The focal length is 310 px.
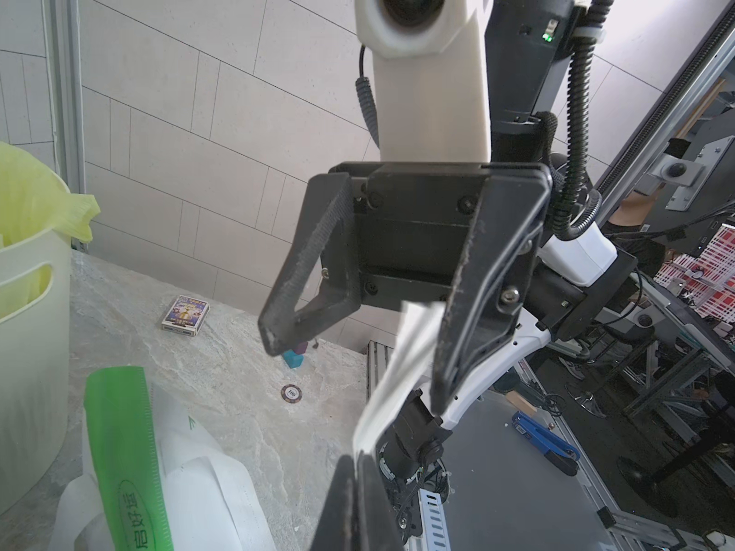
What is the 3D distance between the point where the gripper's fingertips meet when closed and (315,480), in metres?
0.438

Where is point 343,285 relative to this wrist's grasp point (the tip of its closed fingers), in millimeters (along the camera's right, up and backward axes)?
(-9, 49, -66)

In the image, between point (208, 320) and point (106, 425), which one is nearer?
point (106, 425)

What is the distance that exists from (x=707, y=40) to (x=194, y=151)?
90.5 cm

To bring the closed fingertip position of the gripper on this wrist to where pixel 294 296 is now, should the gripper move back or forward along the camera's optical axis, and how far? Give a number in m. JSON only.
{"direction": "forward", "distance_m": 0.027}

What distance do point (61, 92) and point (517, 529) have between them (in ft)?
3.530

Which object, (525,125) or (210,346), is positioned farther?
(210,346)

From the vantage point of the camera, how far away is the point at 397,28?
12.7 centimetres

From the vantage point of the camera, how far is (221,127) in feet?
1.932

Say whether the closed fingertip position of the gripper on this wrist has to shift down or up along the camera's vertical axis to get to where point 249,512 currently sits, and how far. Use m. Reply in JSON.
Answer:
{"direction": "down", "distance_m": 0.141}

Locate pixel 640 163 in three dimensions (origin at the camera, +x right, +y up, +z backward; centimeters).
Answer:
(50.1, 19.1, -59.4)

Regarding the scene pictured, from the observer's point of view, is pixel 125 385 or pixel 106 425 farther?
pixel 125 385

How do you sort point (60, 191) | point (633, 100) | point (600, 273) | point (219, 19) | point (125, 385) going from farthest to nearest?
1. point (633, 100)
2. point (219, 19)
3. point (600, 273)
4. point (60, 191)
5. point (125, 385)

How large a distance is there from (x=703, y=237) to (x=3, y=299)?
852mm

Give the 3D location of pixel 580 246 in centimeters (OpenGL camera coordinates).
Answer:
(21.7, 2.7, -32.4)

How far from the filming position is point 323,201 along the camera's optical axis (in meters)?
0.138

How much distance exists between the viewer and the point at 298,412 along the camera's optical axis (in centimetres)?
53.5

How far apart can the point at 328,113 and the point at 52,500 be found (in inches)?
25.23

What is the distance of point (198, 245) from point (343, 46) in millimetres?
481

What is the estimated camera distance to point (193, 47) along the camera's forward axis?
1.757 feet

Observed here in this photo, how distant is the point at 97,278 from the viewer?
0.595 meters

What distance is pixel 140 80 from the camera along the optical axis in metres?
0.553

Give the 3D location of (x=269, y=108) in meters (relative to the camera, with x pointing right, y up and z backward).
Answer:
(-0.183, 0.289, -0.577)

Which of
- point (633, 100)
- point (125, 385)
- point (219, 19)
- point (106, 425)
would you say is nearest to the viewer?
point (106, 425)

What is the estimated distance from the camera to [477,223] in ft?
0.377

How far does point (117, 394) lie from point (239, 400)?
1.163ft

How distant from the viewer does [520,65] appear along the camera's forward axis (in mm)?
180
